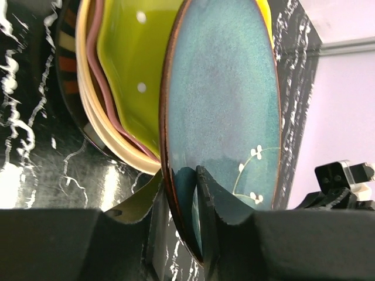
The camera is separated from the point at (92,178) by 25.1 cm.
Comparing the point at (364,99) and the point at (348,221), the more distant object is the point at (364,99).
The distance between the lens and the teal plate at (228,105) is 19.8 cm.
